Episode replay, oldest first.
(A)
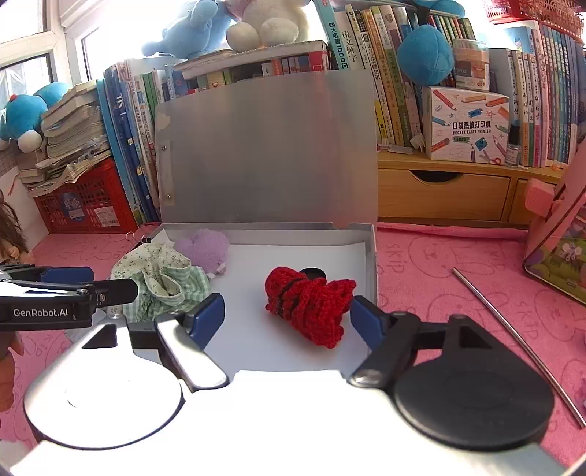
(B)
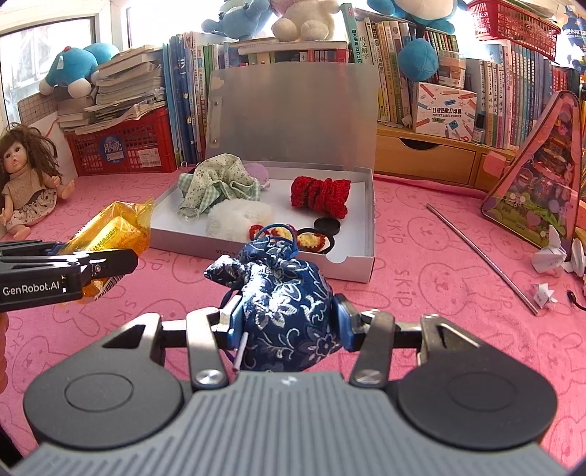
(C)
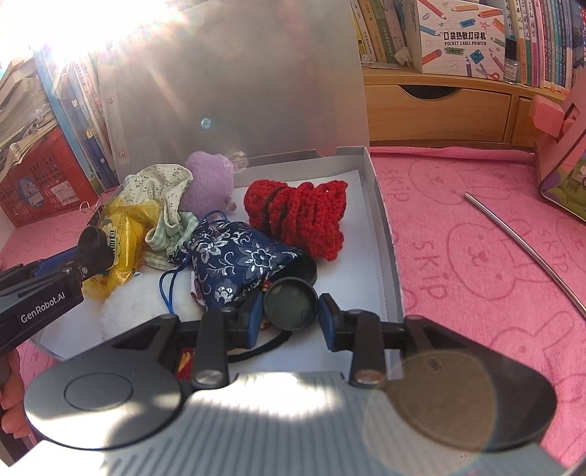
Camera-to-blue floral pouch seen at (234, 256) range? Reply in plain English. Around 17.1 cm.
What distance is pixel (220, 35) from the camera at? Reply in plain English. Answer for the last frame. I'd say 22.6 cm.
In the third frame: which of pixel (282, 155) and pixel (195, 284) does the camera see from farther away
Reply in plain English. Probably pixel (282, 155).
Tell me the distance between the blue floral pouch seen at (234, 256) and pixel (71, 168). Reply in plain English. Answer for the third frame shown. Straight line: 35.8 cm.
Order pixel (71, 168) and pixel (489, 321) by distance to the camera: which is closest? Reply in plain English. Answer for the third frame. Pixel (489, 321) sits closer.
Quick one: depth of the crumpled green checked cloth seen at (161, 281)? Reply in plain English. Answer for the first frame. Estimated at 24.9 cm.
